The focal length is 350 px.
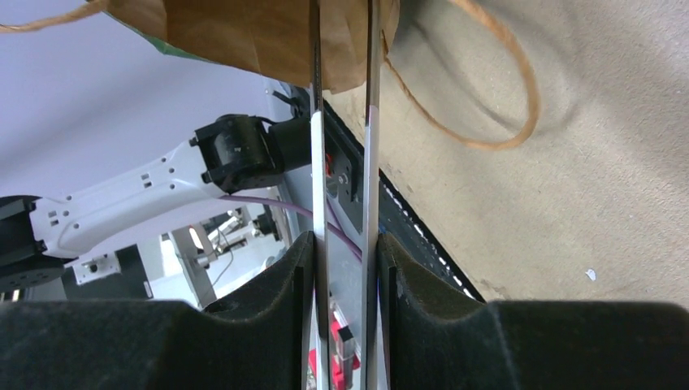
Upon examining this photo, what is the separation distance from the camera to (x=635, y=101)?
12.5 centimetres

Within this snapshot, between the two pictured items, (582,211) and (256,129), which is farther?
(256,129)

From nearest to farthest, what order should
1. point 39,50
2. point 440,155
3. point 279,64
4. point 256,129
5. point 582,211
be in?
point 582,211 < point 279,64 < point 440,155 < point 256,129 < point 39,50

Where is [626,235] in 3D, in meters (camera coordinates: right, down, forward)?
(0.116, 0.015, 0.145)

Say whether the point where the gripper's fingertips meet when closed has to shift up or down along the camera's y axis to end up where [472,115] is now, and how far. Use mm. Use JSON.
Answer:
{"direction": "up", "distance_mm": 65}

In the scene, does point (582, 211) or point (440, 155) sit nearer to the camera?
point (582, 211)

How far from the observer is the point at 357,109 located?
355mm

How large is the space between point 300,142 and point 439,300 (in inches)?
15.10

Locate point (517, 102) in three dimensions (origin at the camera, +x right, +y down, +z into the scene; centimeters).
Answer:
(8.2, -4.8, 17.3)

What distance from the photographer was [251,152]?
39.8 centimetres

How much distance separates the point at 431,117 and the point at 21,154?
0.70 metres

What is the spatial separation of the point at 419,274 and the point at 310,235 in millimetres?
52

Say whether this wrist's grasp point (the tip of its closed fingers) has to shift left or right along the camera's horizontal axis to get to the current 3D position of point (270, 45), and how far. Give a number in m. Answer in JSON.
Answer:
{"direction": "left", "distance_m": 0.049}

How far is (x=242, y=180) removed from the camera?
0.40 m

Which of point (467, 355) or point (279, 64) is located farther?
point (279, 64)

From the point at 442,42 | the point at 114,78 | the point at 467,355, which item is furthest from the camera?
the point at 114,78

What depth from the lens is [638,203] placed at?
13.6 centimetres

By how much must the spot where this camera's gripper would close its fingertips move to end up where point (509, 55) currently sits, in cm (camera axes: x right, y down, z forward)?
(7.8, -8.5, 1.8)

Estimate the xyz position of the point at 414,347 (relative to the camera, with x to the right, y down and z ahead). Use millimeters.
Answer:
(11, 26, 62)

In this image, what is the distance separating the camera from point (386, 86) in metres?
0.28

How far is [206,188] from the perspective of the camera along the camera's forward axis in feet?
1.30

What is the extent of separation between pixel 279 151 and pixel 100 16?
1.180ft

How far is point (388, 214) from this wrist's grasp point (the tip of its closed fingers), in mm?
220

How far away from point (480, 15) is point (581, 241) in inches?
4.65

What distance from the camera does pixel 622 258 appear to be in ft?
0.49

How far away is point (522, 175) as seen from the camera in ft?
0.61

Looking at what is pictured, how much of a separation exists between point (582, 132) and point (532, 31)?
49mm
